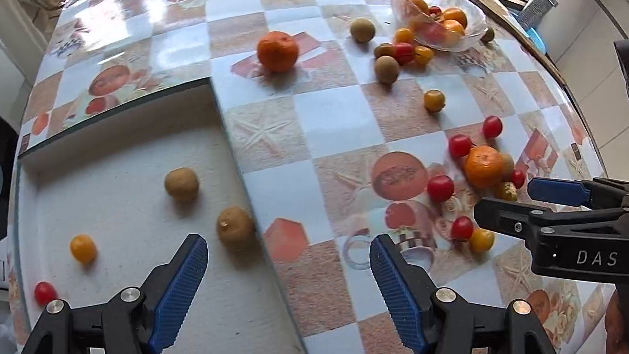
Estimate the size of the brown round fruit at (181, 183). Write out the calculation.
Physical size: about 2.6 cm
Edge pixels: (176, 168), (188, 203)
Apparent size = sqrt((188 - 176)^2 + (203 - 168)^2) = 37 px
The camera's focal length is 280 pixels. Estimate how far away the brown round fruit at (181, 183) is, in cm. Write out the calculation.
Depth = focal length * physical size / apparent size = 280 * 2.6 / 37 = 19.7 cm
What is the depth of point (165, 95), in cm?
20.6
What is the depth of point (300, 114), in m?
0.24
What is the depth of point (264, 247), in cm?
18.4
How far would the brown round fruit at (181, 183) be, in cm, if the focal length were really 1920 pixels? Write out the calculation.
Depth = focal length * physical size / apparent size = 1920 * 2.6 / 37 = 134.9 cm
